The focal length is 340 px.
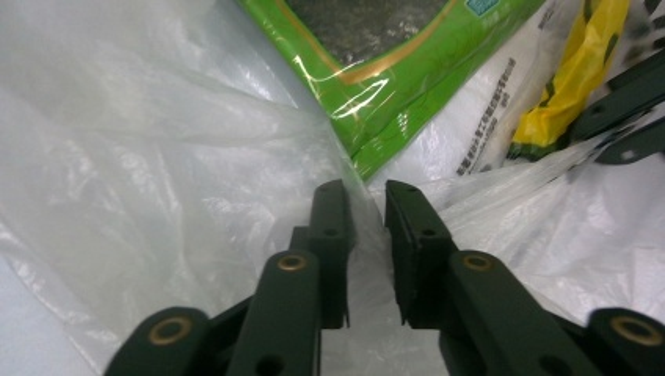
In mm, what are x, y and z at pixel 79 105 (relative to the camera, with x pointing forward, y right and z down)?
(106, -79, -26)

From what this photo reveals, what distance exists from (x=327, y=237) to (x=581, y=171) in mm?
133

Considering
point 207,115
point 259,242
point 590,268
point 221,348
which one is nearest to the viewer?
point 221,348

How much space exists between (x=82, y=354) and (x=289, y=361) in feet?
0.27

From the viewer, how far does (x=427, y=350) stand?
0.10 m

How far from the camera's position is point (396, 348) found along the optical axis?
97 mm

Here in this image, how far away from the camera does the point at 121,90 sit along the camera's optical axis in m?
0.11

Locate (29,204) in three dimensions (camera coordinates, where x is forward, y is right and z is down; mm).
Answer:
(99, -89, 5)

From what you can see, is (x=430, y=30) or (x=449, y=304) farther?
(x=430, y=30)

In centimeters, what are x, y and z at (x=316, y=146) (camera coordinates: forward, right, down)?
(11.2, -0.5, -1.4)

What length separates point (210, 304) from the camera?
9.1 cm

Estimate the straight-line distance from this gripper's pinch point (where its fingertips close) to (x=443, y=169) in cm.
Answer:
3.6

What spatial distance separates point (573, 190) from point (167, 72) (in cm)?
16.7

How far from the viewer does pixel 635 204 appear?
0.500 feet

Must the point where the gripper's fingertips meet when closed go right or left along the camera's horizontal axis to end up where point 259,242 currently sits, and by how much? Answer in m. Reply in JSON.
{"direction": "left", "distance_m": 0.030}

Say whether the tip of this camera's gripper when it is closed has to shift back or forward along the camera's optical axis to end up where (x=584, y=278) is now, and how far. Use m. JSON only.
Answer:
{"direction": "forward", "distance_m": 0.022}

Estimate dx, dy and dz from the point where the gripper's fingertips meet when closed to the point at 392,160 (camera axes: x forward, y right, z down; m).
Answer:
(0.009, 0.012, -0.017)

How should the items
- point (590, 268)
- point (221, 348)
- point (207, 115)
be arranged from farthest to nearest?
1. point (590, 268)
2. point (207, 115)
3. point (221, 348)

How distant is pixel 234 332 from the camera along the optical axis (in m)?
0.07

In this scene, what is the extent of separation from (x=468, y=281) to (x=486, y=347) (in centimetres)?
1.4

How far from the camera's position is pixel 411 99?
11.7 cm

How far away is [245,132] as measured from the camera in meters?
0.12

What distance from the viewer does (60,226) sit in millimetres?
101

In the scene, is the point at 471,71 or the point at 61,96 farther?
the point at 471,71

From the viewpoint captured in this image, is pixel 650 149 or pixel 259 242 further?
pixel 650 149

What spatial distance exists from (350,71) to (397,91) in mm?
17

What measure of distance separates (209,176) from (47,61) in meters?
0.06
